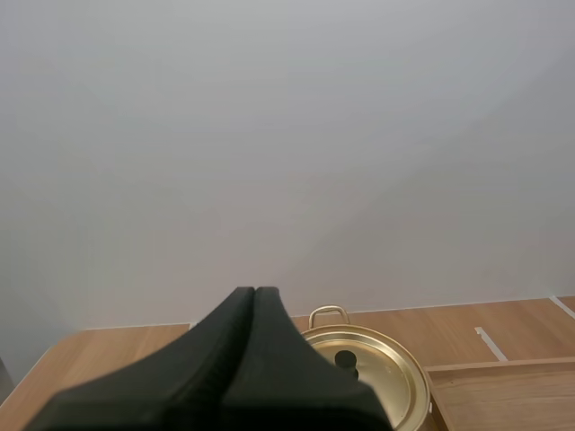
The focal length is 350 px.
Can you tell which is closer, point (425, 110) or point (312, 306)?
point (425, 110)

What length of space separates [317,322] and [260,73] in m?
0.387

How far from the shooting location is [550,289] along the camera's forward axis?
595mm

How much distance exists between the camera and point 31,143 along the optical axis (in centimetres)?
45.7

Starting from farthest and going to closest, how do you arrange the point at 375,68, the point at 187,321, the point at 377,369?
the point at 187,321 → the point at 375,68 → the point at 377,369

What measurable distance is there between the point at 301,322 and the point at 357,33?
431 millimetres

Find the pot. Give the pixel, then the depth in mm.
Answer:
(382, 382), 367 mm

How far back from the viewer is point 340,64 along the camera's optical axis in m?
0.444

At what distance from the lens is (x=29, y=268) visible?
530 mm

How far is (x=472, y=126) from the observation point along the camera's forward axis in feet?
1.585

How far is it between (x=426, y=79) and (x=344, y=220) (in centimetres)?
22.2

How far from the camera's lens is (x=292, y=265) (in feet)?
1.811

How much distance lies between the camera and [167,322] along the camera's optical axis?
1.907ft

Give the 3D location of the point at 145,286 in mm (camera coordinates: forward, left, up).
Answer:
(554, 235, -115)

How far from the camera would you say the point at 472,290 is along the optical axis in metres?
0.588

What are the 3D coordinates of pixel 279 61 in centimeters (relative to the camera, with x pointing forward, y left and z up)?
(43.7, 1.8, 19.3)

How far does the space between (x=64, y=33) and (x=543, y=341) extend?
0.758 m

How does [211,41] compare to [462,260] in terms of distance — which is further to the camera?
[462,260]
